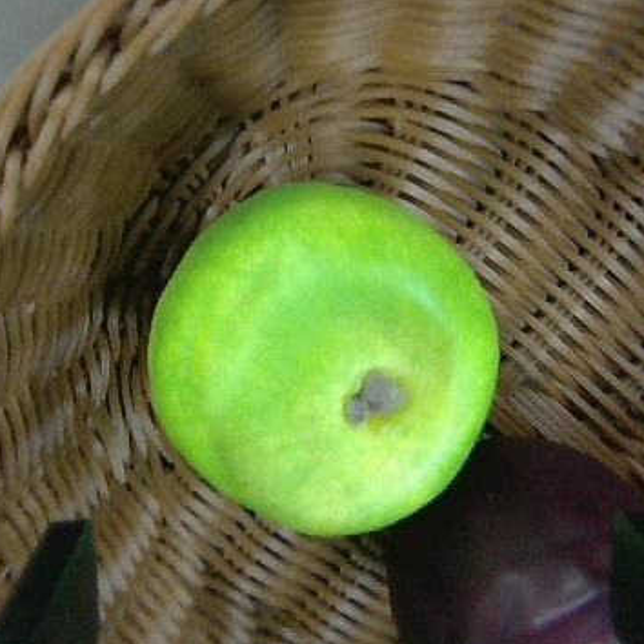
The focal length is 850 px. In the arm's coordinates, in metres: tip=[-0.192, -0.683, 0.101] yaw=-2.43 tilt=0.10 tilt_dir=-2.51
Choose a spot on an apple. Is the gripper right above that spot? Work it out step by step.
Apple: at (324, 348)
Spot straight below the gripper: (328, 478)
Offset right in the picture ≈ 0.001 m
Offset up in the picture ≈ 0.030 m
Picture right, in the arm's axes = (cos(yaw), sin(yaw)) = (cos(-2.43), sin(-2.43)) = (-0.757, -0.653)
Picture up, in the arm's axes = (-sin(yaw), cos(yaw)) = (0.653, -0.757)
Move = offset right × picture right + offset up × picture up = 0.001 × (-0.757, -0.653) + 0.030 × (0.653, -0.757) = (0.019, -0.023) m
New position = tip + move = (-0.192, -0.683) + (0.019, -0.023) = (-0.173, -0.706) m
Distance to move = √(0.019² + (-0.023)²) = 0.030 m
Lined up (within 0.02 m)? 0.030 ≥ 0.02, so no
